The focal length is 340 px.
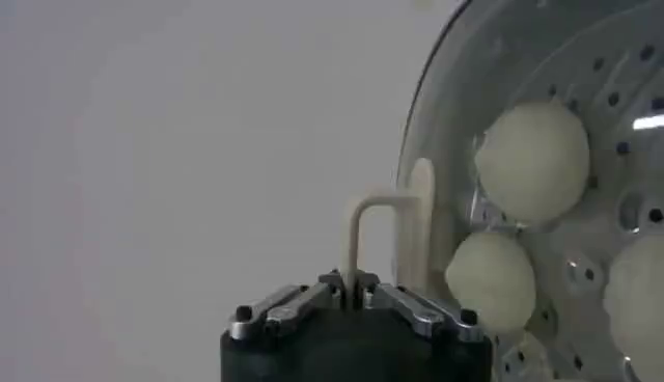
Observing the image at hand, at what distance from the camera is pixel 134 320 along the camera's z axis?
19.18 inches

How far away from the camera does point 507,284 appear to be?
23.2cm

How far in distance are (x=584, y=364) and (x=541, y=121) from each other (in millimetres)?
143

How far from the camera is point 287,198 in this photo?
0.50 metres

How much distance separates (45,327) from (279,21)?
0.54 metres

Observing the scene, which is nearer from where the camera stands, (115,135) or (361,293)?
(361,293)

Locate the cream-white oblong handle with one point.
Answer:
(354, 230)

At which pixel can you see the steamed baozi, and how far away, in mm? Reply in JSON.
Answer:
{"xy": [531, 158], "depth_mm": 195}

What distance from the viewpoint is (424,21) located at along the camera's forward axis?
0.49 metres

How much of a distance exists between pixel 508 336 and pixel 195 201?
406mm

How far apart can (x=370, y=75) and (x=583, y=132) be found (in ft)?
1.10

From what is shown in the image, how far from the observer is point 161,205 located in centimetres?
47.7

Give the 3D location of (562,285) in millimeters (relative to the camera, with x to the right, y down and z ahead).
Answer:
(147, 59, 213)

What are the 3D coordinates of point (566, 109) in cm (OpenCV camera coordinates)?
(14.2, -4.9, 20.3)

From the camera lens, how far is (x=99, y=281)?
47.8 centimetres

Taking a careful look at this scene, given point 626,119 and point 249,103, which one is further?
point 249,103

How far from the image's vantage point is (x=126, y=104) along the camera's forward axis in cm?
46.1

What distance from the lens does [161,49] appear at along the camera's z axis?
458 mm

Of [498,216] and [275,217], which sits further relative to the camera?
[275,217]
